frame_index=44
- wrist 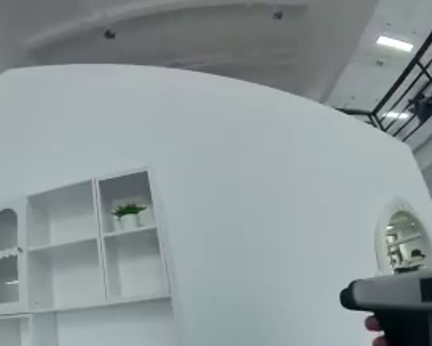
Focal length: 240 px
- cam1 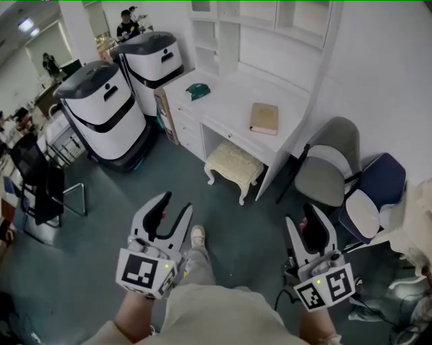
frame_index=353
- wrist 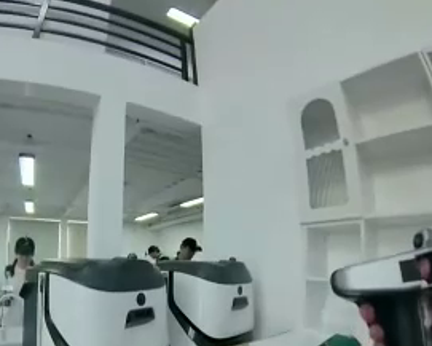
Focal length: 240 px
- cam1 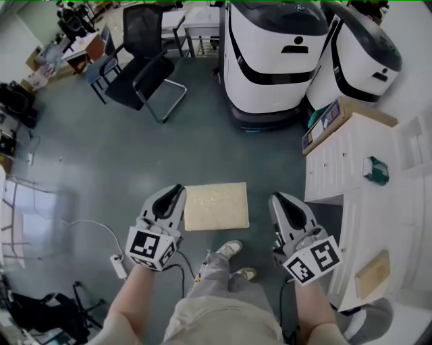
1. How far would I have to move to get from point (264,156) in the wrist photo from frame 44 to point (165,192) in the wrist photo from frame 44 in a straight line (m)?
The actual distance between point (264,156) in the wrist photo from frame 44 and point (165,192) in the wrist photo from frame 44 is close to 0.66 m.
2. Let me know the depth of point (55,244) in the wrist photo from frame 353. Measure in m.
The distance from the camera to point (55,244) in the wrist photo from frame 353 is 5.04 m.
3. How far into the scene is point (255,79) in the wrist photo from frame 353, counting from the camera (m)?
Relative to the camera, point (255,79) in the wrist photo from frame 353 sits at a depth of 2.06 m.
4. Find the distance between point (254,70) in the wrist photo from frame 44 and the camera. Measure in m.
In camera coordinates, point (254,70) in the wrist photo from frame 44 has a depth of 5.90 m.
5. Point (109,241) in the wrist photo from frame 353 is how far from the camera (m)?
Point (109,241) in the wrist photo from frame 353 is at a depth of 1.58 m.
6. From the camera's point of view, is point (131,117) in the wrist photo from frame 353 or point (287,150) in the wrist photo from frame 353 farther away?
Given point (287,150) in the wrist photo from frame 353 and point (131,117) in the wrist photo from frame 353, the farther one from the lens is point (131,117) in the wrist photo from frame 353.
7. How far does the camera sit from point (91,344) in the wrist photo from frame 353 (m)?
The estimated depth of point (91,344) in the wrist photo from frame 353 from the camera is 0.61 m.
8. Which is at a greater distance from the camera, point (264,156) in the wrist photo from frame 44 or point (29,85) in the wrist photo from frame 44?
Measured from the camera, the farther of point (264,156) in the wrist photo from frame 44 and point (29,85) in the wrist photo from frame 44 is point (29,85) in the wrist photo from frame 44.
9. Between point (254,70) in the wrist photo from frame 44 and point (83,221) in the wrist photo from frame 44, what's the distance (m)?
distance from point (254,70) in the wrist photo from frame 44 to point (83,221) in the wrist photo from frame 44 is roughly 5.57 m
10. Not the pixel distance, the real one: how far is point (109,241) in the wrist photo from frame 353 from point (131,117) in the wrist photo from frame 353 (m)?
Point (131,117) in the wrist photo from frame 353 lies at a distance from point (109,241) in the wrist photo from frame 353 of about 1.22 m.
